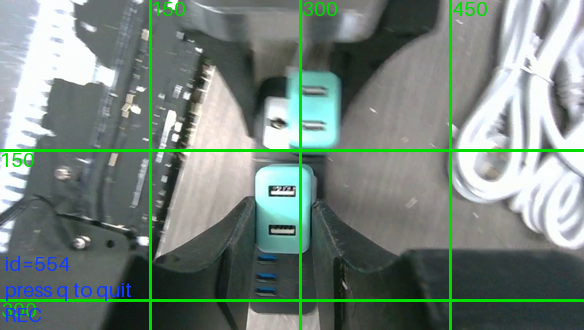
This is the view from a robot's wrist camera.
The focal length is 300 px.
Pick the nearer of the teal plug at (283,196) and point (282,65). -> the teal plug at (283,196)
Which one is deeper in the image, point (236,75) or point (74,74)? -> point (74,74)
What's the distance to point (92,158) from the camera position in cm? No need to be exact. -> 23 centimeters
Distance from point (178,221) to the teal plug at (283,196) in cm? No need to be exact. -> 13 centimeters
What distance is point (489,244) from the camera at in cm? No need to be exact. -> 22 centimeters
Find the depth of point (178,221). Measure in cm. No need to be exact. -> 23 centimeters
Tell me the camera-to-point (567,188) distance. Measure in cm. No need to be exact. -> 21 centimeters
